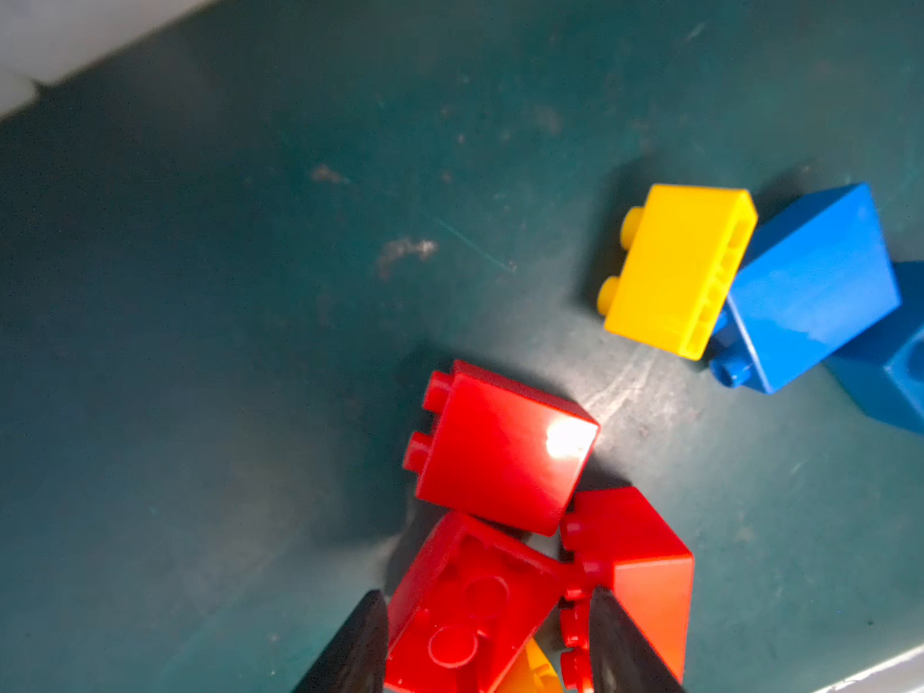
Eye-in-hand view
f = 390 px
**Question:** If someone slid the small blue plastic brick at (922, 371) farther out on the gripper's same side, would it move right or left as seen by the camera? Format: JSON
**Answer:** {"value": "right"}

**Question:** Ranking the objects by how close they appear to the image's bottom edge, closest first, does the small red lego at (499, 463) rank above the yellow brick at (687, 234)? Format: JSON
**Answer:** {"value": "yes"}

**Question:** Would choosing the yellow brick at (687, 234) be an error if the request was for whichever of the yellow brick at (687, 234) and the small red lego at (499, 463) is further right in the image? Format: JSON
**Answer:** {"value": "no"}

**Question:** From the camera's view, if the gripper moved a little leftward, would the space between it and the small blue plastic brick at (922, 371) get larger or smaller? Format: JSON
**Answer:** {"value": "larger"}

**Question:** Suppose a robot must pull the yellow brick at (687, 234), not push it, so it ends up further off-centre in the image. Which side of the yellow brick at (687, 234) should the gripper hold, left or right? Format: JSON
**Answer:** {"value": "right"}

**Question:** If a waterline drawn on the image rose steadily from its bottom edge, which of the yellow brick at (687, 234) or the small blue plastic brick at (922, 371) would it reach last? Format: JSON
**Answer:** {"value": "the yellow brick"}

